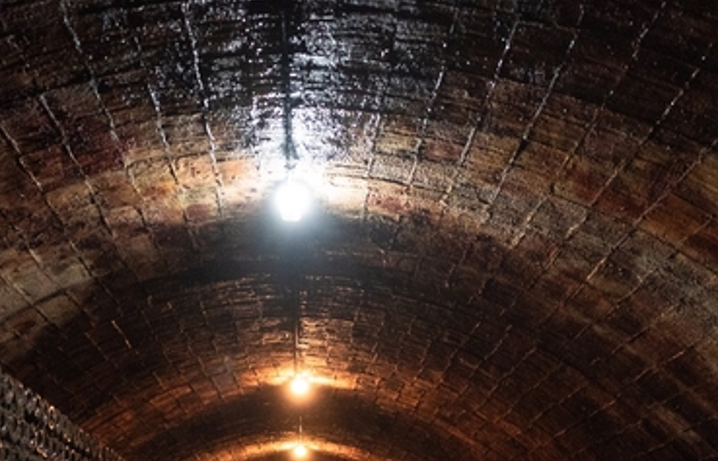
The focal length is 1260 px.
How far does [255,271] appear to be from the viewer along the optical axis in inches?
404

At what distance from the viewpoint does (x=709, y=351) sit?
8.91m

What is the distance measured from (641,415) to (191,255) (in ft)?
13.2

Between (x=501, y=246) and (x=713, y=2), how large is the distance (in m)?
3.75

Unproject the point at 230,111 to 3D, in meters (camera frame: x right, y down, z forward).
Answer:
(-0.72, -0.67, 7.08)

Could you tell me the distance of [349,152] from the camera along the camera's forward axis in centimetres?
776

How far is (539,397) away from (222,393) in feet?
14.3

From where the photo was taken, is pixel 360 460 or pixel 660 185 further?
pixel 360 460

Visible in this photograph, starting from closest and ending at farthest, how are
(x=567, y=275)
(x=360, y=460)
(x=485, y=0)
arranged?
(x=485, y=0) < (x=567, y=275) < (x=360, y=460)

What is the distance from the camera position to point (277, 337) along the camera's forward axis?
12.5 metres

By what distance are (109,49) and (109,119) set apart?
878 mm

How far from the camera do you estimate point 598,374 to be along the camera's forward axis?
10535 mm

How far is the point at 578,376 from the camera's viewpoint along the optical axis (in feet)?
35.5

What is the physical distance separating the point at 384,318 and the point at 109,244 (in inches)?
131

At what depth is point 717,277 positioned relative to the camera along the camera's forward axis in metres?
7.91

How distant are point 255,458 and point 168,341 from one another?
884 cm

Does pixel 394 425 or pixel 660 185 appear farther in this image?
pixel 394 425

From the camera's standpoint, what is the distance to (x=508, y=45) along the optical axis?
609 centimetres

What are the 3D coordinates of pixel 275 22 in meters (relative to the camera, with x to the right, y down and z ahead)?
(-0.40, -1.00, 6.07)

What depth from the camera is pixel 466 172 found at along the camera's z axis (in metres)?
7.81

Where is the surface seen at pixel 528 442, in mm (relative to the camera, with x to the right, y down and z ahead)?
(1779, 2239, 13433)

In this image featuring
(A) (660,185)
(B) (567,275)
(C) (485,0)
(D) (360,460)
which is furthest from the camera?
(D) (360,460)

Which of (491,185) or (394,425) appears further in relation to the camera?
(394,425)
